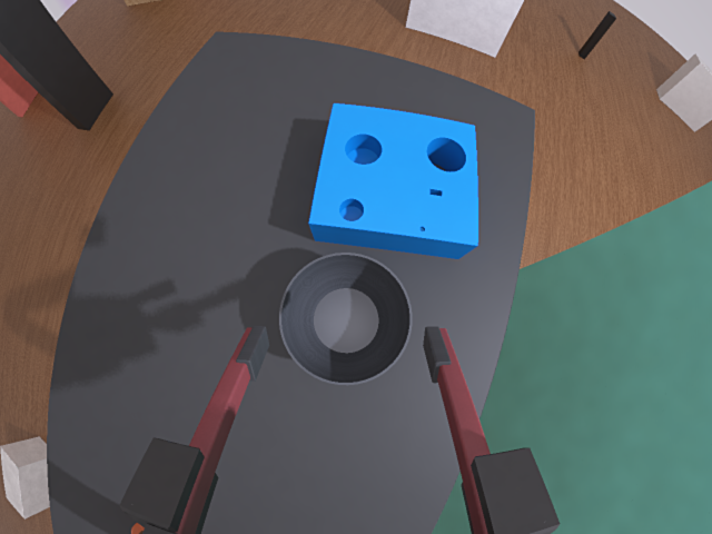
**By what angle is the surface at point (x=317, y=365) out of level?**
71°

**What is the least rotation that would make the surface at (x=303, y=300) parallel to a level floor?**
64°

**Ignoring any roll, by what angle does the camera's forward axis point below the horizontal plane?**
78°

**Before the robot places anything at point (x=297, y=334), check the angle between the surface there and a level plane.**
67°

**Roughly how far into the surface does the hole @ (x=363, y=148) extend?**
25 mm

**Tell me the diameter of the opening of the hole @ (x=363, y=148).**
34 mm

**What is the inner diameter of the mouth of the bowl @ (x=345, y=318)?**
101 mm

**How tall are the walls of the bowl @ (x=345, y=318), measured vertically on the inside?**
50 mm

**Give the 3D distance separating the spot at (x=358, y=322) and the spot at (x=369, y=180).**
129 mm

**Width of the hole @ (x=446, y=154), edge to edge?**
40 mm

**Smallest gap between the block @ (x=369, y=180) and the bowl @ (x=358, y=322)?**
22 mm

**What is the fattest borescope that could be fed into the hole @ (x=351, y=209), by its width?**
21 mm

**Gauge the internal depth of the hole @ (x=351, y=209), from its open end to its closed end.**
17 mm

